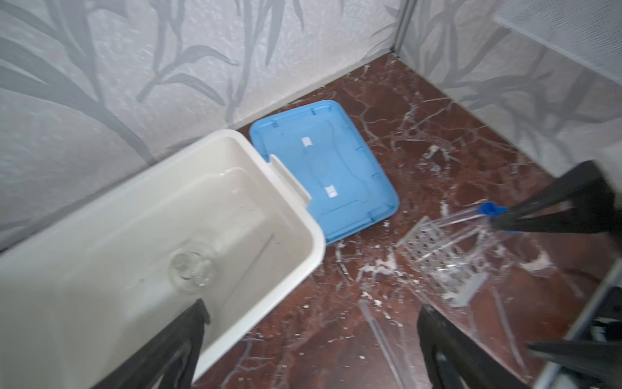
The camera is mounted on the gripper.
What distance is the surface at 515,348 from the camera at in m?
Approx. 0.361 m.
What distance is the surface at 300,109 from the camera at in m?
Approx. 0.570 m.
What distance is the surface at 231,158 from the camera at in m?
Approx. 0.361 m.
What distance is the surface at 560,310 from the camera at in m?
Approx. 0.386 m.
